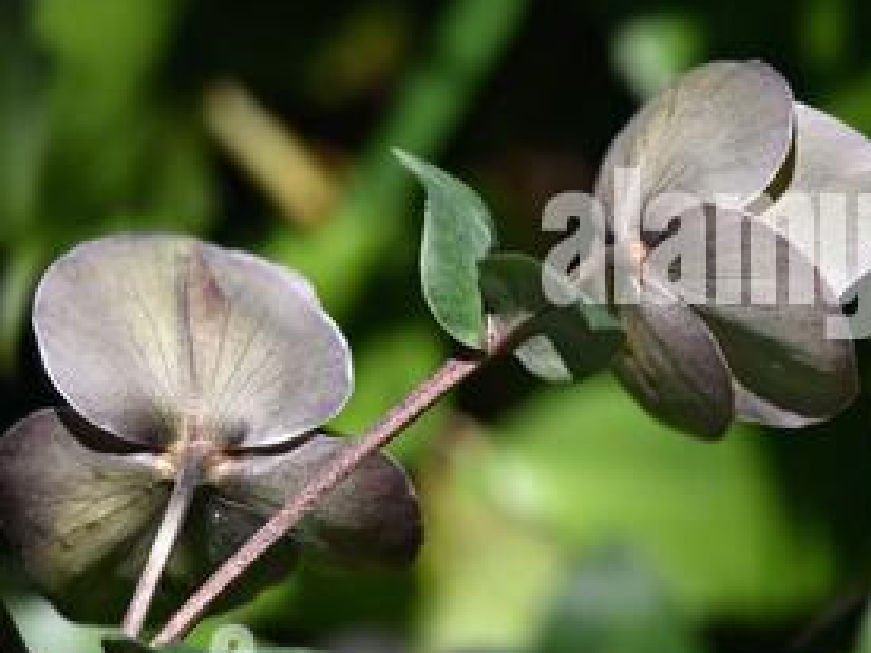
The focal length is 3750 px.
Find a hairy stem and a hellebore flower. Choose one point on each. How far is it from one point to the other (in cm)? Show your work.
Hairy stem: at (283, 524), depth ≈ 37.6 cm
Hellebore flower: at (742, 248), depth ≈ 38.9 cm
Gap across the image ≈ 5.4 cm
Depth gap = 38.9 − 37.6 = 1.3 cm
Distance = √(gap across the image² + depth gap²) = √(5.4² + 1.3²) = 5.6 cm
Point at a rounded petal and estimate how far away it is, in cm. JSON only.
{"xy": [188, 343], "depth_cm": 39.2}
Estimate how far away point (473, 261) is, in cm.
39.3
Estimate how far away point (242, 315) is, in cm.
38.9
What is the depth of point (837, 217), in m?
0.400
